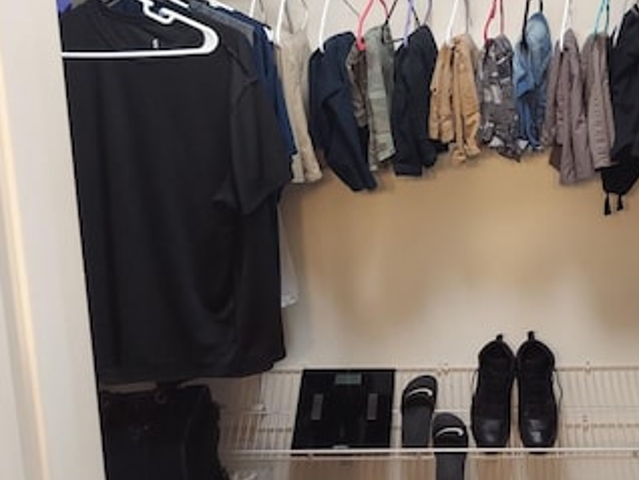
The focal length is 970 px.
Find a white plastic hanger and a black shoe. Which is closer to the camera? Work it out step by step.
White plastic hanger: pixel (145, 11), depth: about 175.8 cm
Black shoe: pixel (537, 394), depth: about 223.4 cm
Comparison: 175.8 < 223.4
Answer: white plastic hanger
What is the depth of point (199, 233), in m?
1.760
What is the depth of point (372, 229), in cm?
228.8
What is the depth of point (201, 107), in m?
1.728
